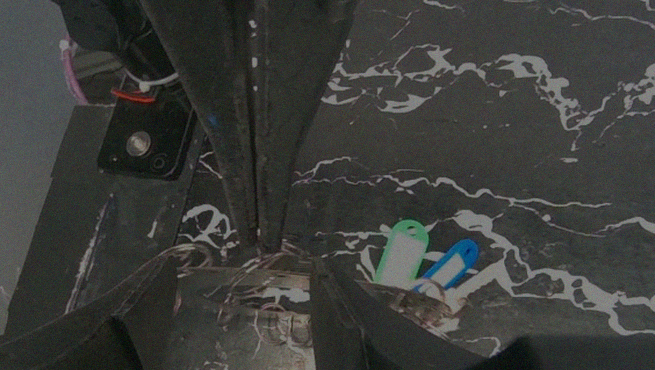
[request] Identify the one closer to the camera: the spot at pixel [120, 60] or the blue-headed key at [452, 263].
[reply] the blue-headed key at [452, 263]
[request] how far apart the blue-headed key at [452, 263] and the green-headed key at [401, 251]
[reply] 28 millimetres
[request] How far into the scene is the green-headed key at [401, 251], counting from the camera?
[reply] 293 millimetres
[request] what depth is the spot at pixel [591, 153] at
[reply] 302 millimetres
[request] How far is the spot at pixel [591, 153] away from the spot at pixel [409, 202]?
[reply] 103 millimetres
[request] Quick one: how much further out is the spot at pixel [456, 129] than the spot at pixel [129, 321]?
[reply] 233 millimetres
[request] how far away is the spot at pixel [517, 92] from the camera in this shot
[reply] 325 millimetres
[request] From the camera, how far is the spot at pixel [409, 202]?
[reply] 311 millimetres
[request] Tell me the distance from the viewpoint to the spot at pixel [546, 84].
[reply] 323 millimetres
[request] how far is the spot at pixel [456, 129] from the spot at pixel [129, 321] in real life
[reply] 267 millimetres
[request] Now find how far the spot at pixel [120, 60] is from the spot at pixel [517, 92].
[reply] 263 millimetres
